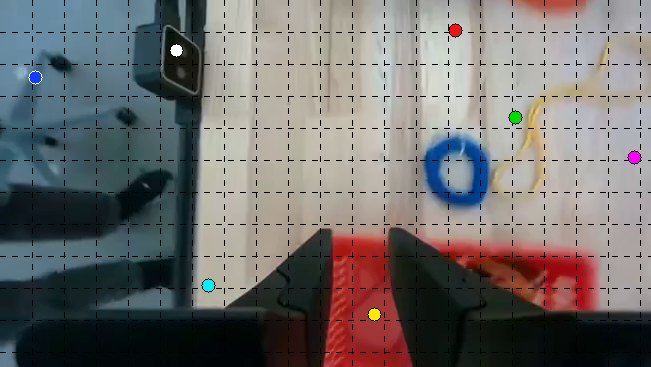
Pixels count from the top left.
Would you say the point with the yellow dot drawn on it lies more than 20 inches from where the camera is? Nope.
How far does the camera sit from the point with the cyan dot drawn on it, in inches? 10.6 inches.
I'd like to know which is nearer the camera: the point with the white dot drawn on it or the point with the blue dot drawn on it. The point with the white dot drawn on it.
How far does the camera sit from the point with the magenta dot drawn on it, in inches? 8.9 inches.
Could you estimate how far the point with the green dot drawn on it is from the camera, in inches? 9.5 inches.
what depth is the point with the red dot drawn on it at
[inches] 10.0 inches.
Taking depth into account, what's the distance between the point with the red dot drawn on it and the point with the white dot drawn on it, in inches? 8.5 inches.
